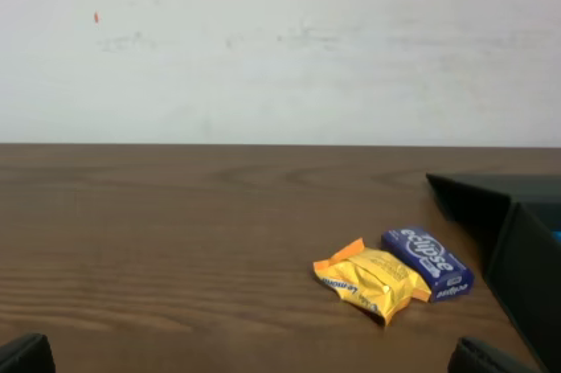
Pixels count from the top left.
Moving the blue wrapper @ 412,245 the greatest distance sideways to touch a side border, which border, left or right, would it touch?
Left.

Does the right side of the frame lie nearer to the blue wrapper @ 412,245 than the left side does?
Yes.

